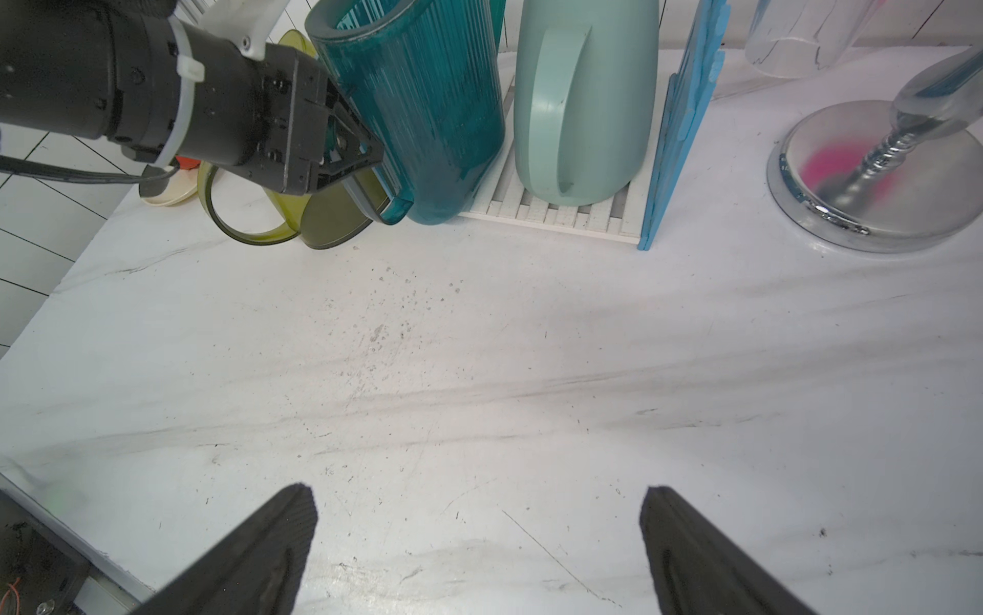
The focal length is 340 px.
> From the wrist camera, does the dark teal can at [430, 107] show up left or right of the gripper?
left
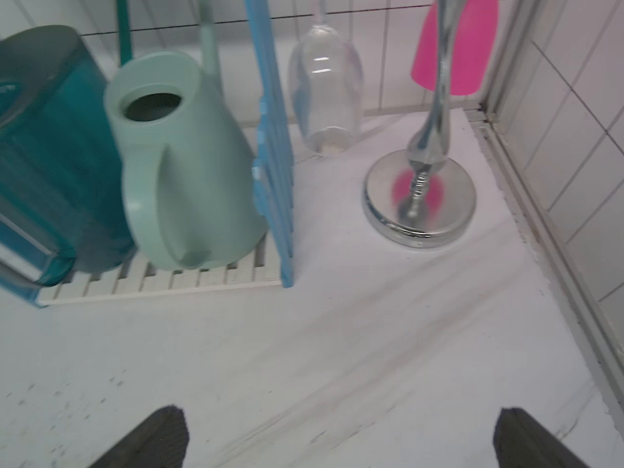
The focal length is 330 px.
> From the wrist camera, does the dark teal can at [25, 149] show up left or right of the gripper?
left
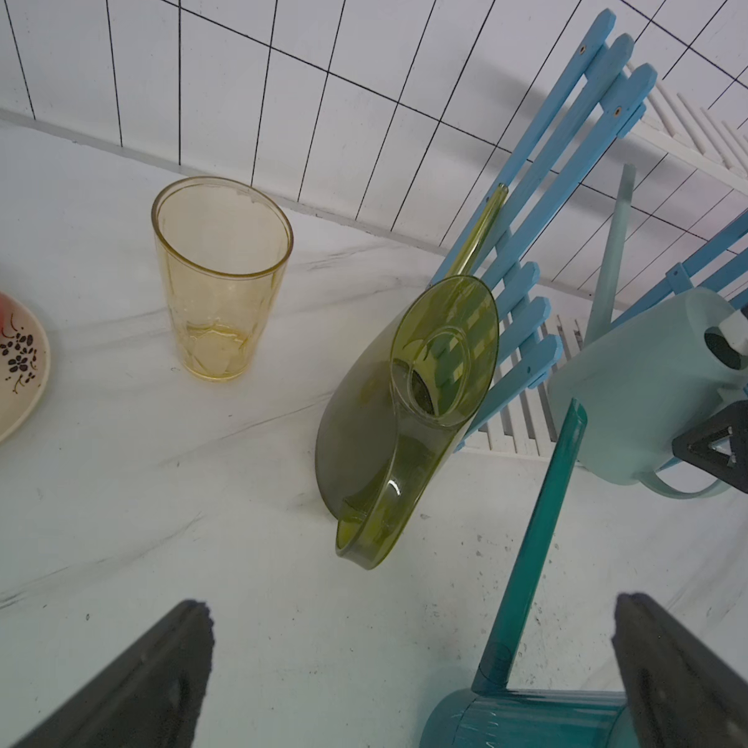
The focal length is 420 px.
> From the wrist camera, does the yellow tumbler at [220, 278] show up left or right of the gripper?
left
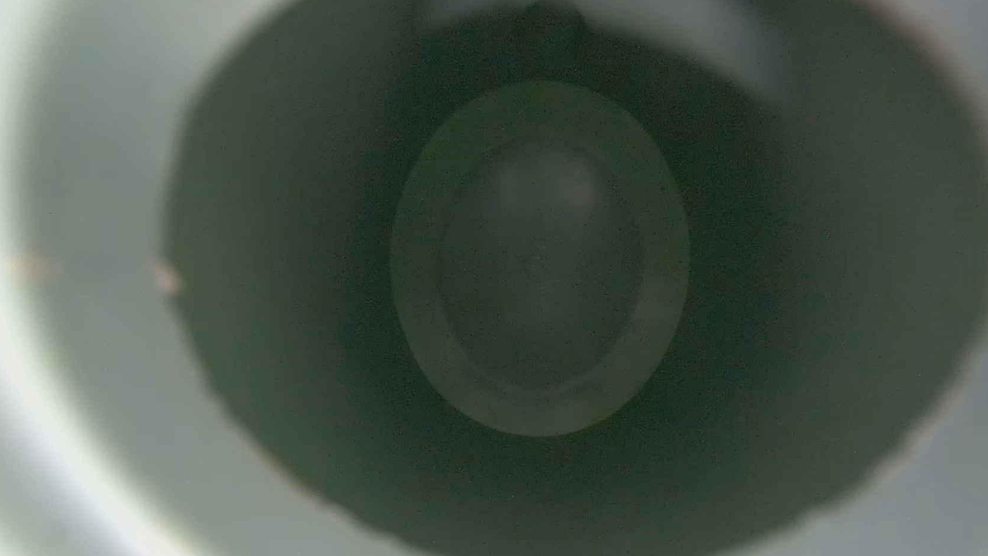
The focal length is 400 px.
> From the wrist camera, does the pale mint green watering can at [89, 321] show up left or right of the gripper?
left
